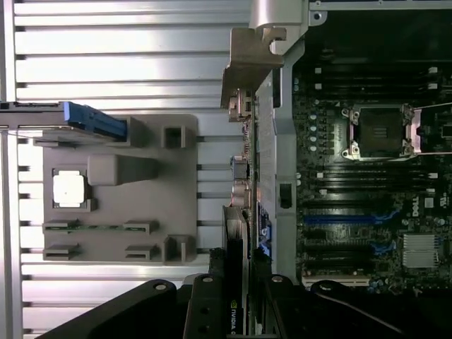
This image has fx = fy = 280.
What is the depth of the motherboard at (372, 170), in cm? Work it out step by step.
True size ≈ 30.6 cm
Edges: (372, 64), (372, 292)
Apparent size = 292 - 64 = 228 px
Depth = focal length × true size / apparent size = 280 × 30.6 / 228 = 37.6 cm
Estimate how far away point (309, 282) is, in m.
0.368
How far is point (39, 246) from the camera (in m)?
0.404
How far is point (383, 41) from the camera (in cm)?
29.7
